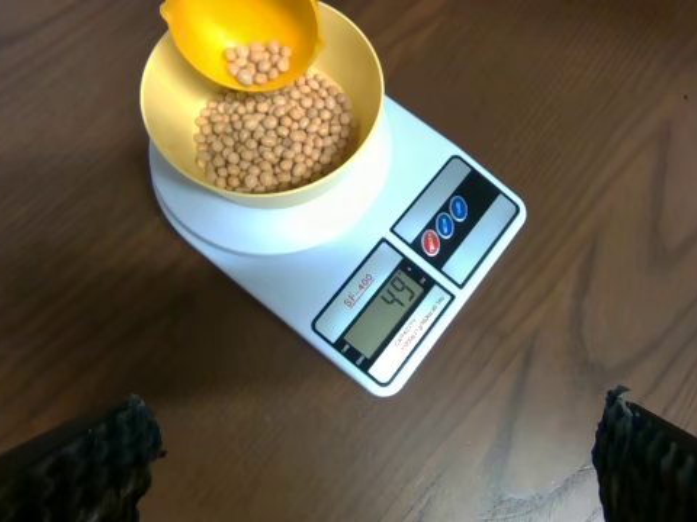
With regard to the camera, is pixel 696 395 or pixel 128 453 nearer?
pixel 128 453

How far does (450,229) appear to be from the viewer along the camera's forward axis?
28.4cm

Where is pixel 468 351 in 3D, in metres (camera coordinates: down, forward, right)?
(0.055, 0.280, 0.072)

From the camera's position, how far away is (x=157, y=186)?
0.887 ft

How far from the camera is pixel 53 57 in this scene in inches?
13.53

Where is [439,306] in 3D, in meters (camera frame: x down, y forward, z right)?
(0.027, 0.273, 0.053)

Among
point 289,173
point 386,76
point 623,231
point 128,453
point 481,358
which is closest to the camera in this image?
point 128,453

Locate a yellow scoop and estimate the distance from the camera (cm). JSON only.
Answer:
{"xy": [240, 36], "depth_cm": 26.3}

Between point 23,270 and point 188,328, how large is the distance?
0.108 metres

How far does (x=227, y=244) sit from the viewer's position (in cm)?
26.4

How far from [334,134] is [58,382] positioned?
212 mm

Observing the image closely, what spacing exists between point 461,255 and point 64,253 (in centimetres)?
24.4

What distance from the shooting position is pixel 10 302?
293 mm

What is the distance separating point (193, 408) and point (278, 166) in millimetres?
145

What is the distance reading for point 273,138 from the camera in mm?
262

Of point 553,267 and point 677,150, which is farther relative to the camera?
point 677,150

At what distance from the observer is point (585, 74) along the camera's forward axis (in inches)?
13.31

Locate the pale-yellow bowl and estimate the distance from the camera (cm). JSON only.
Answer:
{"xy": [356, 87], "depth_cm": 26.4}

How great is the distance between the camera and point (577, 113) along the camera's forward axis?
32.8 cm
